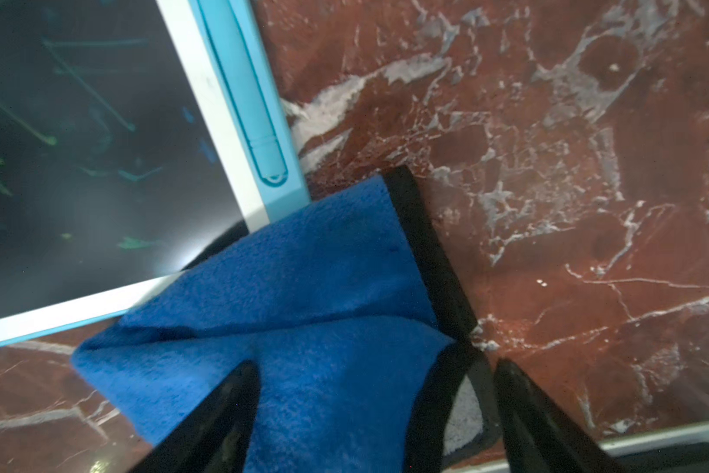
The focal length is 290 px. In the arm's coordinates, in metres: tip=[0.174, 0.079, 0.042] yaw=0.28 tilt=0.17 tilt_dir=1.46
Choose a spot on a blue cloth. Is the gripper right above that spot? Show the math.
Blue cloth: at (310, 301)
Where the gripper would land: (376, 370)
Gap right in the image ≈ -0.023 m
Gap up in the image ≈ 0.016 m
Image right, in the arm's axes = (cos(yaw), sin(yaw)) = (cos(0.28), sin(0.28)) = (0.961, 0.276)
Image up, in the arm's axes = (-sin(yaw), cos(yaw)) = (-0.276, 0.961)
Move = gap right * image right + gap up * image up = -0.023 * (0.961, 0.276) + 0.016 * (-0.276, 0.961) = (-0.027, 0.009) m
Target = tip + move = (0.174, 0.079) + (-0.027, 0.009) = (0.147, 0.088) m
Distance to move = sqrt((-0.027)^2 + 0.009^2) = 0.028 m
Lined up (within 0.02 m)? 0.028 >= 0.02, so no
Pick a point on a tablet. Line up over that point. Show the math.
Tablet: at (131, 158)
Where the gripper would land: (376, 370)
Gap right in the image ≈ -0.083 m
Gap up in the image ≈ 0.060 m
Image right, in the arm's axes = (cos(yaw), sin(yaw)) = (cos(0.28), sin(0.28)) = (0.961, 0.276)
Image up, in the arm's axes = (-sin(yaw), cos(yaw)) = (-0.276, 0.961)
Move = gap right * image right + gap up * image up = -0.083 * (0.961, 0.276) + 0.060 * (-0.276, 0.961) = (-0.096, 0.035) m
Target = tip + move = (0.174, 0.079) + (-0.096, 0.035) = (0.078, 0.114) m
Distance to move = sqrt((-0.096)^2 + 0.035^2) = 0.102 m
Lined up already (within 0.02 m)? 0.102 >= 0.02, so no
